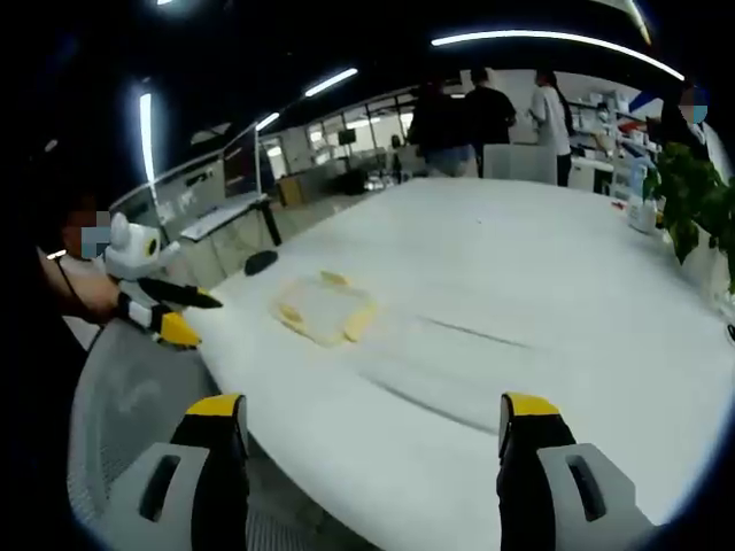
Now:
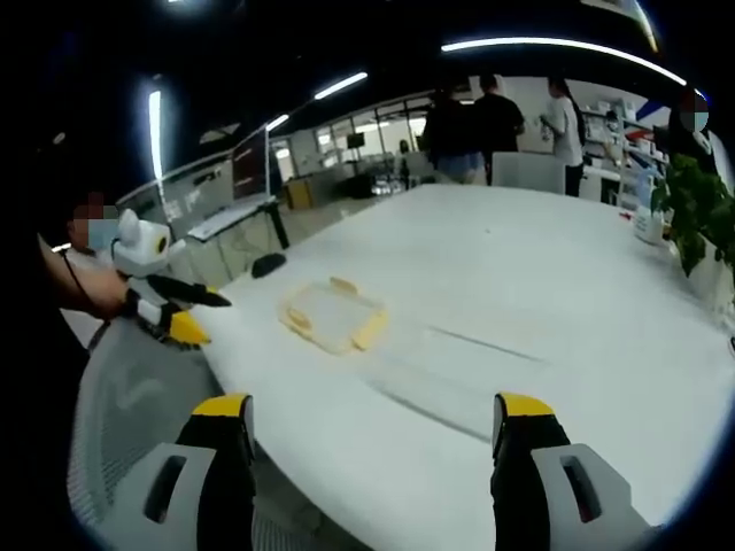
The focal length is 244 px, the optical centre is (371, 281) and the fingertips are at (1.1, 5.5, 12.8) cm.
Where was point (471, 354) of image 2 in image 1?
[463, 344]
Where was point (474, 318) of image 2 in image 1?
[466, 308]
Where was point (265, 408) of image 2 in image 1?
[261, 405]
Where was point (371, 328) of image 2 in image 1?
[362, 319]
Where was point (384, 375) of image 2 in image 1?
[376, 367]
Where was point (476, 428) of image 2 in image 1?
[472, 419]
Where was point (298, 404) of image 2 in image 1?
[291, 399]
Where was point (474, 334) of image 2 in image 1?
[466, 324]
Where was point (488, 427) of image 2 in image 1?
[489, 420]
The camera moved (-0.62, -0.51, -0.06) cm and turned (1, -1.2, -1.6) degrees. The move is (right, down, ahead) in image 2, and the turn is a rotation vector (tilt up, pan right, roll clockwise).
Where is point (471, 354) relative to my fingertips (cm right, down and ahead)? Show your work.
Same point in image 1: (463, 344)
Lens distortion: small
Without the rotation = (463, 344) rotated by (-1, 1.2, 1.6) degrees = (467, 352)
Shift in x = 467 - 471 = -4 px, too small to triangulate
Estimated depth ~ 25.3 cm
Right of the camera ~ 11.5 cm
Down from the camera ~ 8.3 cm
Offset = (right, down, depth) - fingertips = (11.5, 8.3, 25.3) - (1.1, 5.5, 12.8) = (10.4, 2.8, 12.5) cm
Between the fingers? no
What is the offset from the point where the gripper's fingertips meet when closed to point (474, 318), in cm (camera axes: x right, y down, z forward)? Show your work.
Same point in image 1: (466, 308)
Lens distortion: small
Without the rotation = (466, 308) rotated by (-1, 1.2, 1.6) degrees = (471, 315)
Shift in x = 471 - 474 = -3 px, too small to triangulate
Estimated depth ~ 30.1 cm
Right of the camera ~ 13.8 cm
Down from the camera ~ 4.9 cm
Offset = (right, down, depth) - fingertips = (13.8, 4.9, 30.1) - (1.1, 5.5, 12.8) = (12.7, -0.6, 17.3) cm
Between the fingers? no
